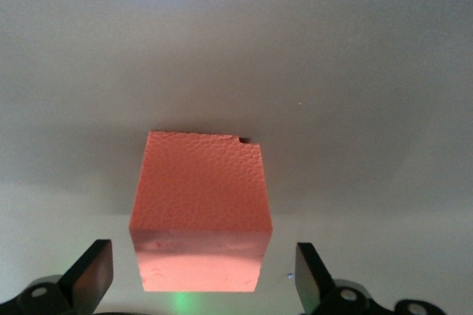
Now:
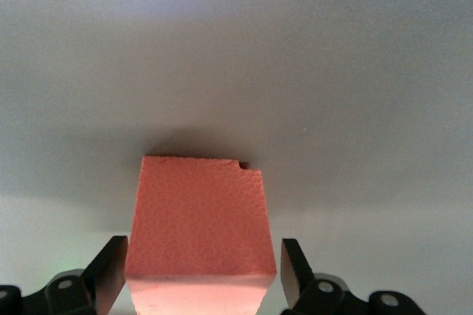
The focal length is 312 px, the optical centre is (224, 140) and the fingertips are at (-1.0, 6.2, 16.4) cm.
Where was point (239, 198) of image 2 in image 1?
[238, 167]
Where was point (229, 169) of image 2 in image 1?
[229, 143]
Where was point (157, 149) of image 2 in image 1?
[163, 126]
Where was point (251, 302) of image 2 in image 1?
[251, 269]
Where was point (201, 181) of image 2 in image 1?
[204, 152]
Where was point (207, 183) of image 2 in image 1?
[209, 155]
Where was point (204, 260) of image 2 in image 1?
[204, 217]
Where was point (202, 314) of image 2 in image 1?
[205, 283]
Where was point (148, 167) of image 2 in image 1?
[153, 140]
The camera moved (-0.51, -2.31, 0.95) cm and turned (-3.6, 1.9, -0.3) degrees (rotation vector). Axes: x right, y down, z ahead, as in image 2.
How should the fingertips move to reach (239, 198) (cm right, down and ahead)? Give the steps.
Same point in image 1: (238, 167)
Lens distortion: small
With the camera's turn undone = (238, 167) rotated by (3.6, -1.9, 0.3) degrees = (228, 147)
Disparity in y = 147 − 198 = -51 px
Pixels from centre = 147 − 140 = 7 px
Depth = (focal length × move down − pixels from centre × move ahead) / disparity = (312 × (-2.31) − 7 × 0.95) / (-51) = (-720.72 − 6.65) / (-51) = -727.37 / (-51) = 14.3 cm
Right of the camera = (x − centre x) × depth / focal length = (239 − 224) × 14.3 / 312 = 0.7 cm
Down from the camera = (y − centre y) × depth / focal length = (198 − 140) × 14.3 / 312 = 2.7 cm
From the fingertips = (right, down, depth) − fingertips = (0.7, 2.7, 14.3) − (-1.0, 6.2, 16.4) = (1.7, -3.5, -2.1) cm
Between the fingers? no
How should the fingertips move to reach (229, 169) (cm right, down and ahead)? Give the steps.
Same point in image 1: (229, 143)
Lens distortion: small
With the camera's turn undone = (229, 143) rotated by (3.6, -1.9, 0.3) degrees = (219, 123)
Disparity in y = 123 − 169 = -46 px
Pixels from centre = 123 − 140 = -17 px
Depth = (focal length × move down − pixels from centre × move ahead) / disparity = (312 × (-2.31) − (-17) × 0.95) / (-46) = (-720.72 − (-16.15)) / (-46) = -704.57 / (-46) = 15.3 cm
Right of the camera = (x − centre x) × depth / focal length = (229 − 224) × 15.3 / 312 = 0.2 cm
Down from the camera = (y − centre y) × depth / focal length = (169 − 140) × 15.3 / 312 = 1.4 cm
From the fingertips = (right, down, depth) − fingertips = (0.2, 1.4, 15.3) − (-1.0, 6.2, 16.4) = (1.2, -4.8, -1.1) cm
Between the fingers? no
